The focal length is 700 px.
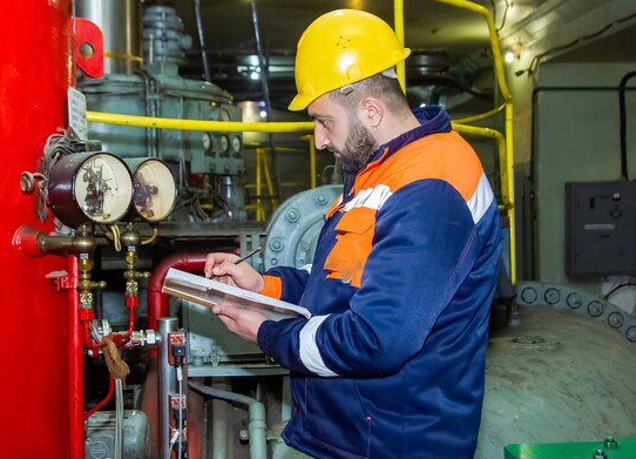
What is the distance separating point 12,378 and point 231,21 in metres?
7.00

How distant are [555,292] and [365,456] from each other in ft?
9.80

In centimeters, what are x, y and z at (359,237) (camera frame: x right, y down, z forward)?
(10, 2, 161)

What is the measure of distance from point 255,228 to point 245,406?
2.47 feet

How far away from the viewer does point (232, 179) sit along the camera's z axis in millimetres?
4409

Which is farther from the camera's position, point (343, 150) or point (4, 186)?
point (343, 150)

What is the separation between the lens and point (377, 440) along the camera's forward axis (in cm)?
157

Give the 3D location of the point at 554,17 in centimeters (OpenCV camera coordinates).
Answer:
(231, -208, 682)

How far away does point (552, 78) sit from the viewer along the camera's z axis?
703cm

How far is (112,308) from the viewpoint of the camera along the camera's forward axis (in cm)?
381

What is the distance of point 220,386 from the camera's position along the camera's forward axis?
3.43 metres

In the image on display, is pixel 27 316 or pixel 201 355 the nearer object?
pixel 27 316

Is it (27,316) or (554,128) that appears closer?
(27,316)

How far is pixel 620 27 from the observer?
5768mm

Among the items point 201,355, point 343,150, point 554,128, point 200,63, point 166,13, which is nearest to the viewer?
point 343,150

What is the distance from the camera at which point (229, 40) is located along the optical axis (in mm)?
8690

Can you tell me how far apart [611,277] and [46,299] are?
21.5ft

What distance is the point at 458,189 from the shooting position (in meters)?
1.54

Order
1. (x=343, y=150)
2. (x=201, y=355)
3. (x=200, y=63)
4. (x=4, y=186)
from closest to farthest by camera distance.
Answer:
(x=4, y=186)
(x=343, y=150)
(x=201, y=355)
(x=200, y=63)

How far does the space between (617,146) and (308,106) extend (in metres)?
6.13

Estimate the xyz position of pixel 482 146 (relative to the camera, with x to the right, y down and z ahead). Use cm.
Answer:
(223, -113, 948)

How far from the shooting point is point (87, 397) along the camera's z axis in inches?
140

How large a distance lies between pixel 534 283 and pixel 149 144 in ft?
7.99
